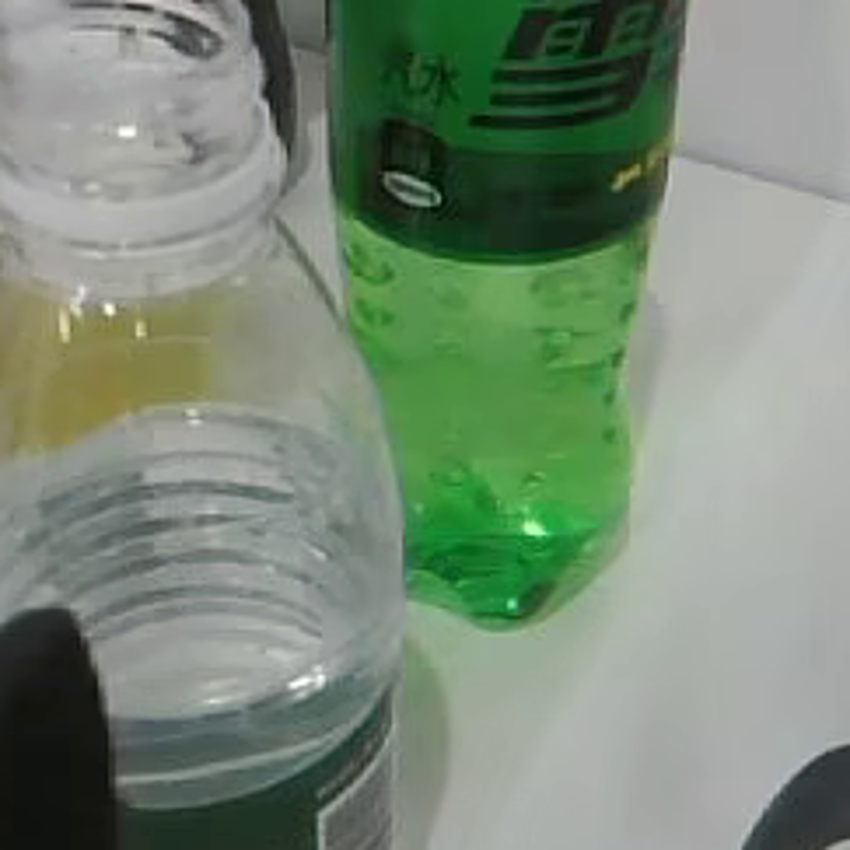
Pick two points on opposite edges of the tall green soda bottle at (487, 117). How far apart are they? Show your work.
Actual size ≈ 5.6 cm
Edge pixels: (330, 117), (673, 117)
Size in pixels = 673 - 330 = 343 px
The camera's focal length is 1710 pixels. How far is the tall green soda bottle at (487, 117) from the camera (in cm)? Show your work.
Depth = focal length × actual size / size in pixels = 1710 × 5.6 / 343 = 27.9 cm
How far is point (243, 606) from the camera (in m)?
0.200
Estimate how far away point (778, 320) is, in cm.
42.5
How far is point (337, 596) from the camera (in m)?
0.207
